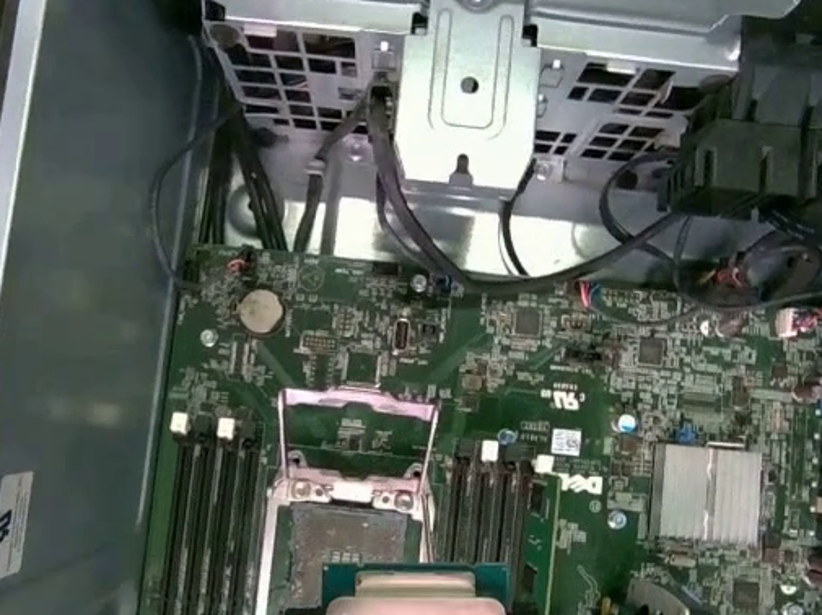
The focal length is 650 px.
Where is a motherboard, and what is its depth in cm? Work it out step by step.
Position in the image: (549, 438)
Edge pixels: (155, 471), (813, 511)
Size in pixels = sqrt((813 - 155)**2 + (511 - 471)**2) = 659 px
Real size ~ 30.0 cm
Depth = focal length * real size / size in pixels = 650 * 30.0 / 659 = 29.6 cm
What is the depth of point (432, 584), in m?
0.155
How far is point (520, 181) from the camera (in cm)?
22.3
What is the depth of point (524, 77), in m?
0.224
